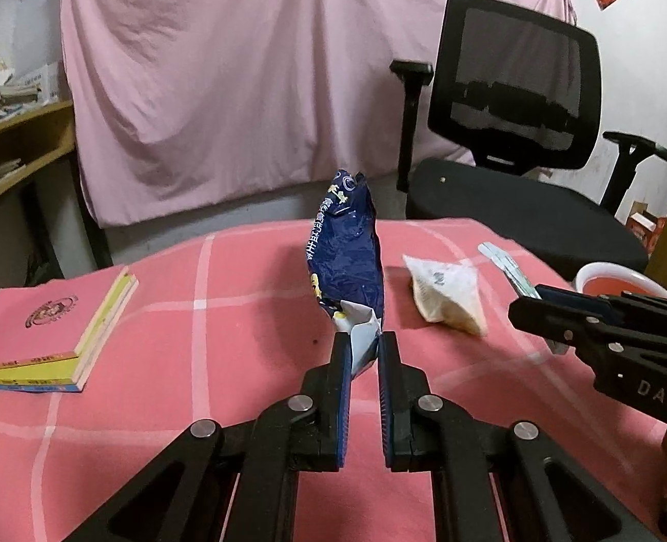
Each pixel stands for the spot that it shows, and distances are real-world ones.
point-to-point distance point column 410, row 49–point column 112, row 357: 1038 millimetres.
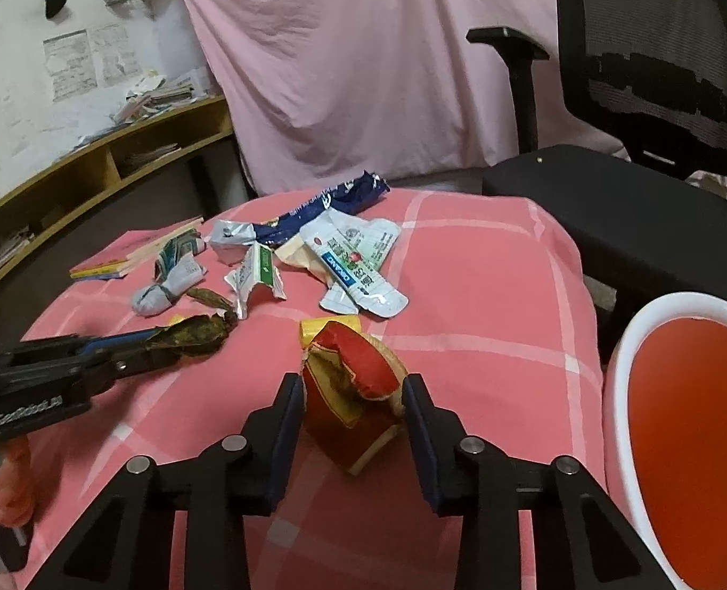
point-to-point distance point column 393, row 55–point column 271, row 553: 1027 millimetres.
